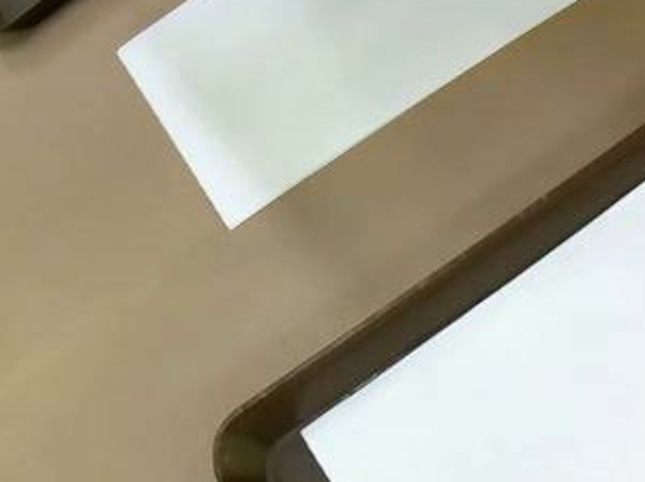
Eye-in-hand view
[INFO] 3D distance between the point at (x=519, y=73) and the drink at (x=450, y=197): Not in this picture
[INFO] tray sheet pixel: (x=631, y=429)
[INFO] the point at (x=478, y=163) distance from viewpoint: 47.3 centimeters
